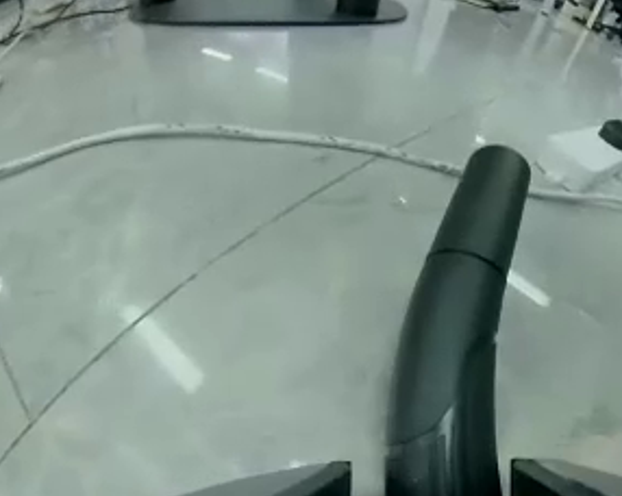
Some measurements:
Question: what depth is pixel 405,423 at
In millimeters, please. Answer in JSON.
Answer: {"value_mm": 90}

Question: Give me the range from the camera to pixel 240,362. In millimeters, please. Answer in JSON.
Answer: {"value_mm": 153}

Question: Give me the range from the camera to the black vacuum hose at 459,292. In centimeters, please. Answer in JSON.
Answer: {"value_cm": 9.2}

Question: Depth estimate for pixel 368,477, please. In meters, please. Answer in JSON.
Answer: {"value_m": 0.114}

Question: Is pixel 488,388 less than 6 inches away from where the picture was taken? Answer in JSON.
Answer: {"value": true}

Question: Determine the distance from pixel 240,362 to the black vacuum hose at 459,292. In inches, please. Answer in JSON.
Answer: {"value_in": 4.2}

